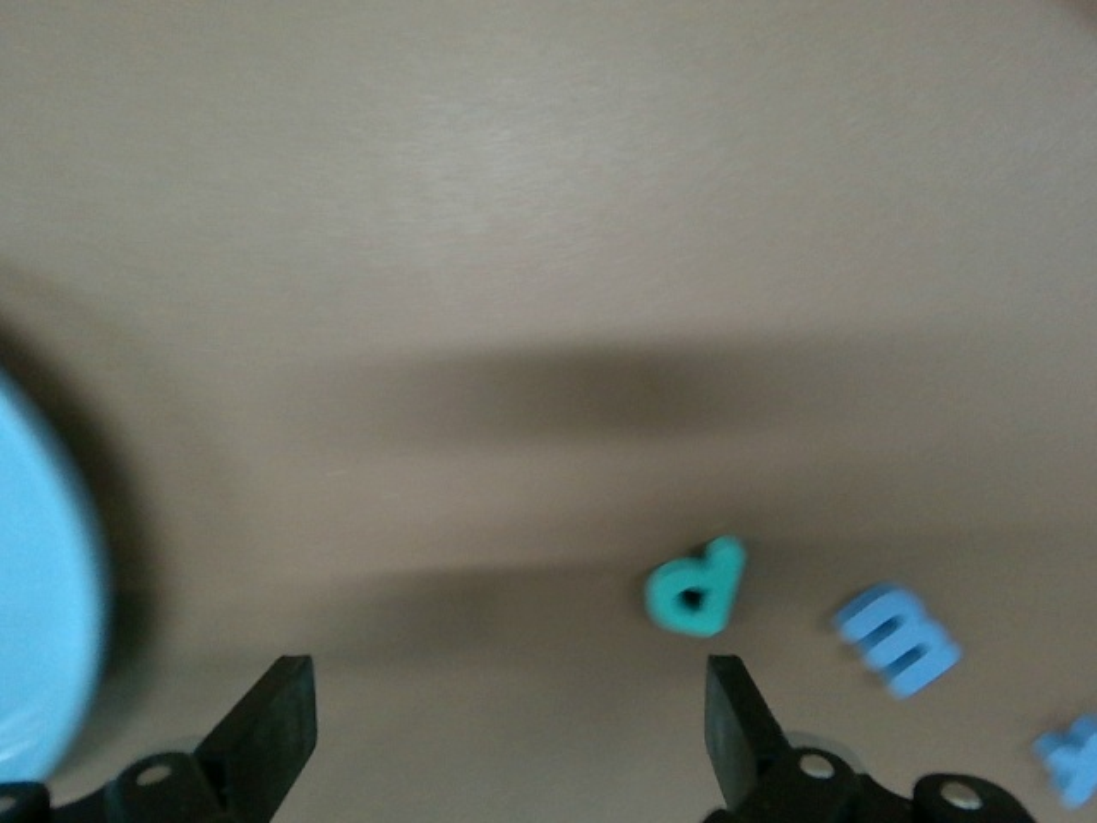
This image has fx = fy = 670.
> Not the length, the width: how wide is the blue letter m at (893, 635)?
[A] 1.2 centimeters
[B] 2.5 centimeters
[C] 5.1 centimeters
B
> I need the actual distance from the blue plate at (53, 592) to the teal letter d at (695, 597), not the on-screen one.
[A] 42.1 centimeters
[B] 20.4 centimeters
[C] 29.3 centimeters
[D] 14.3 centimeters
B
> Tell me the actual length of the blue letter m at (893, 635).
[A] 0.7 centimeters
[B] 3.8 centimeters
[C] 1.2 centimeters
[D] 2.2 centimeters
B
